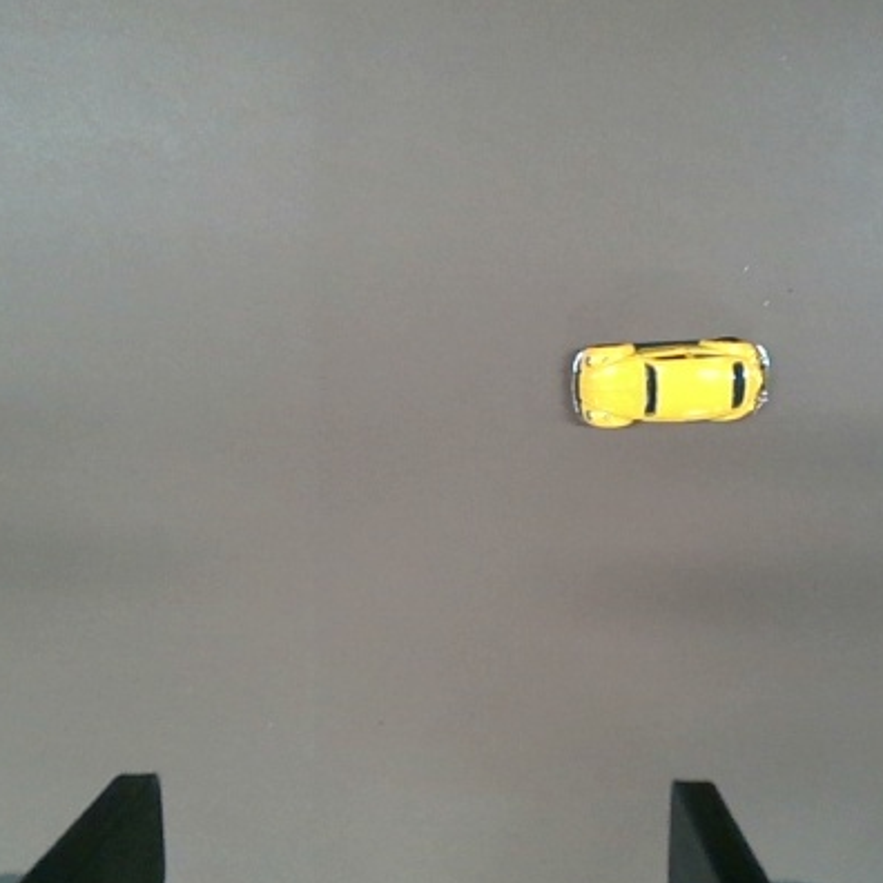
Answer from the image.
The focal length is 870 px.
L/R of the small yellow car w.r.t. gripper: right
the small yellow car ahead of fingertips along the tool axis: 32.8 centimetres
